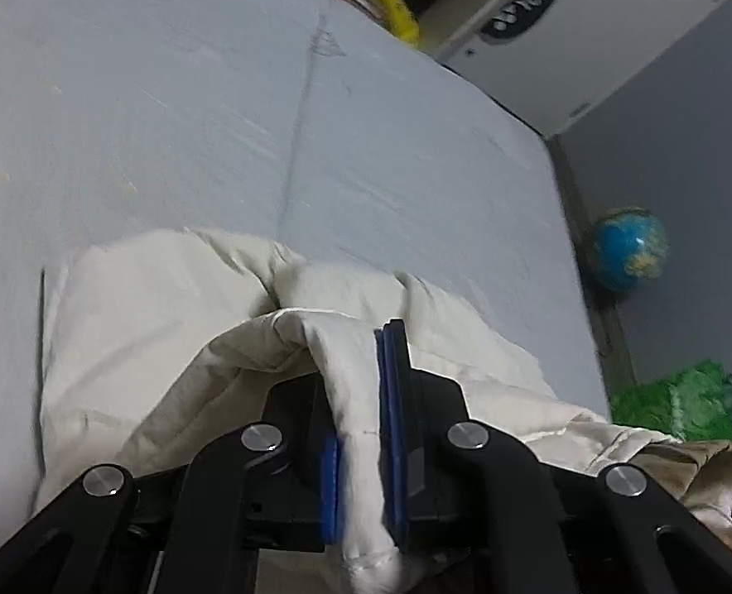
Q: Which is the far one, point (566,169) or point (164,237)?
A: point (566,169)
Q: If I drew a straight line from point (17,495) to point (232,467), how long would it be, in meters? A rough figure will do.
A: 0.3 m
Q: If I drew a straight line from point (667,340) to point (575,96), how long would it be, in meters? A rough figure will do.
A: 1.3 m
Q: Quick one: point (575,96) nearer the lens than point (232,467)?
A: no
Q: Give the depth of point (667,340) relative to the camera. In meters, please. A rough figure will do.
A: 1.7 m
